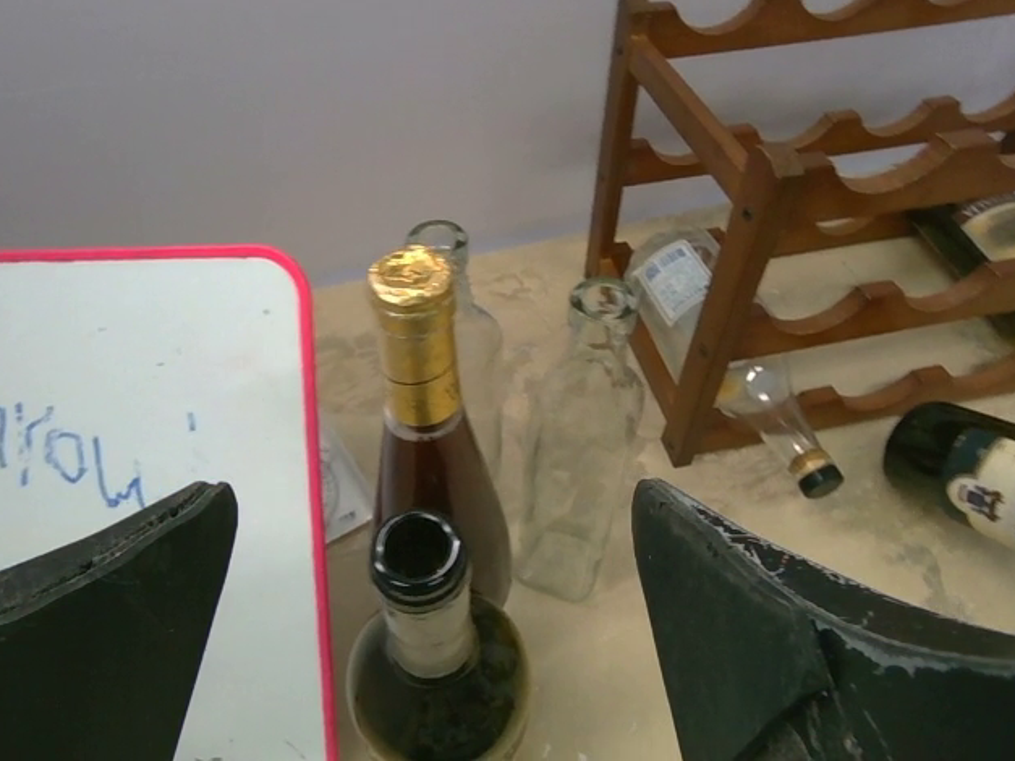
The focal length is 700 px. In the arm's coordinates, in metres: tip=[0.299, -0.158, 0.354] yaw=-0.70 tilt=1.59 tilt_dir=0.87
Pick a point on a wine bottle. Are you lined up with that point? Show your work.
Wine bottle: at (439, 663)
Spot straight below the gripper: (457, 714)
Gap right in the picture ≈ -0.005 m
Gap up in the picture ≈ 0.006 m
Picture right, in the arm's axes = (cos(yaw), sin(yaw)) = (cos(-0.70), sin(-0.70)) = (0.765, -0.644)
Picture up, in the arm's axes = (-sin(yaw), cos(yaw)) = (0.644, 0.765)
Move = gap right × picture right + gap up × picture up = -0.005 × (0.765, -0.644) + 0.006 × (0.644, 0.765) = (0.000, 0.008) m
Target = tip + move = (0.299, -0.158) + (0.000, 0.008) = (0.299, -0.150) m
Distance to move = √(0.000² + 0.008²) = 0.008 m
Lined up (within 0.02 m)? 0.008 < 0.02, so yes
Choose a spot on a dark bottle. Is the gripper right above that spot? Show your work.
Dark bottle: at (434, 476)
Spot straight below the gripper: (457, 714)
Gap right in the picture ≈ -0.009 m
Gap up in the picture ≈ 0.081 m
Picture right, in the arm's axes = (cos(yaw), sin(yaw)) = (cos(-0.70), sin(-0.70)) = (0.765, -0.644)
Picture up, in the arm's axes = (-sin(yaw), cos(yaw)) = (0.644, 0.765)
Move = gap right × picture right + gap up × picture up = -0.009 × (0.765, -0.644) + 0.081 × (0.644, 0.765) = (0.045, 0.068) m
Target = tip + move = (0.299, -0.158) + (0.045, 0.068) = (0.344, -0.090) m
Distance to move = √(0.045² + 0.068²) = 0.082 m
Lined up (within 0.02 m)? 0.082 ≥ 0.02, so no
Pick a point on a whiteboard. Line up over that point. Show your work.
Whiteboard: at (15, 389)
Spot straight below the gripper: (457, 714)
Gap right in the picture ≈ -0.227 m
Gap up in the picture ≈ 0.153 m
Picture right, in the arm's axes = (cos(yaw), sin(yaw)) = (cos(-0.70), sin(-0.70)) = (0.765, -0.644)
Picture up, in the arm's axes = (-sin(yaw), cos(yaw)) = (0.644, 0.765)
Move = gap right × picture right + gap up × picture up = -0.227 × (0.765, -0.644) + 0.153 × (0.644, 0.765) = (-0.075, 0.263) m
Target = tip + move = (0.299, -0.158) + (-0.075, 0.263) = (0.224, 0.105) m
Distance to move = √((-0.075)² + 0.263²) = 0.273 m
Lined up before the move (within 0.02 m)? 0.273 ≥ 0.02, so no
